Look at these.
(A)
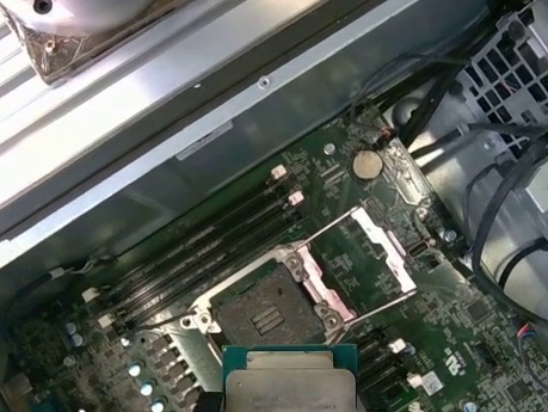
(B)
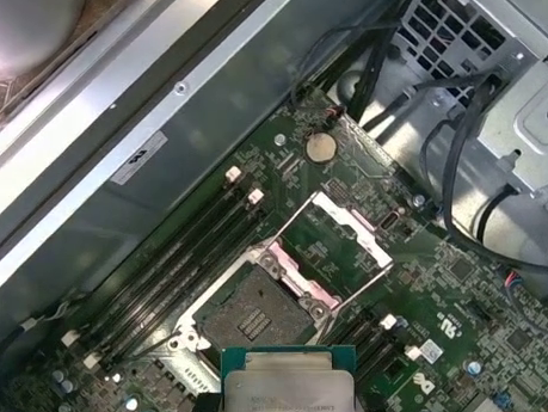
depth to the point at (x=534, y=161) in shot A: 25.6 cm
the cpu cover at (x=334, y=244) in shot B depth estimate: 31.4 cm
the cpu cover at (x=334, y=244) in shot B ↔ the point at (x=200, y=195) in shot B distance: 9.4 cm
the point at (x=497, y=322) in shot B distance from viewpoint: 30.8 cm
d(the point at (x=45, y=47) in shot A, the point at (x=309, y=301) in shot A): 26.8 cm
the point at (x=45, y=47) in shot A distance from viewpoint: 35.1 cm
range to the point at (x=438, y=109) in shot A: 35.1 cm
